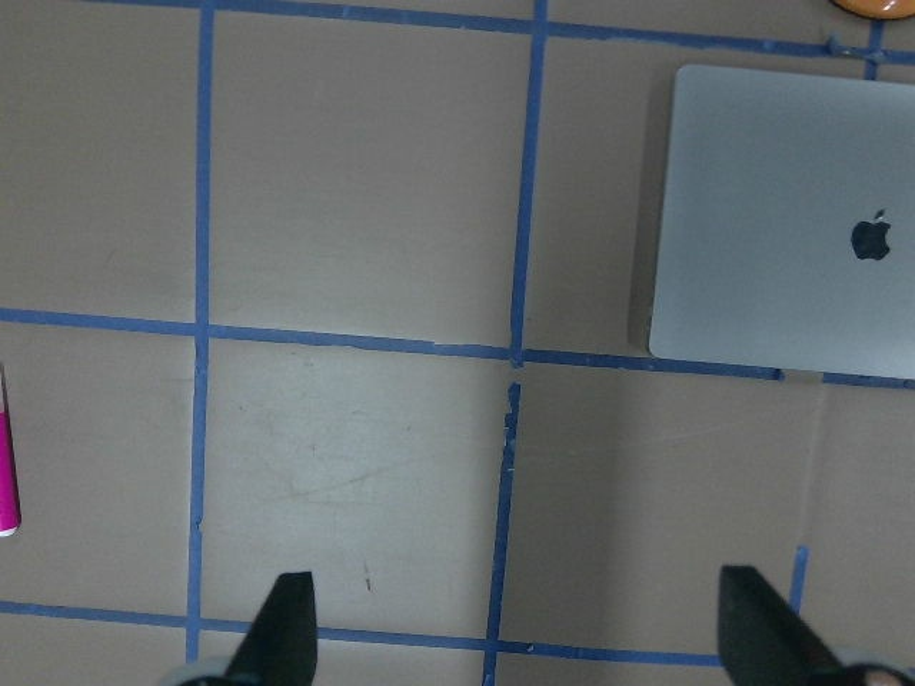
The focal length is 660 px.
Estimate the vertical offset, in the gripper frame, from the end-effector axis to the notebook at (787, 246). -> up: 3.7 inches
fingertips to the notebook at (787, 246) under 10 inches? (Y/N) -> N
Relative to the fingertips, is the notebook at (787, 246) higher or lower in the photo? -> higher
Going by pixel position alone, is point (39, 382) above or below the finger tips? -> above
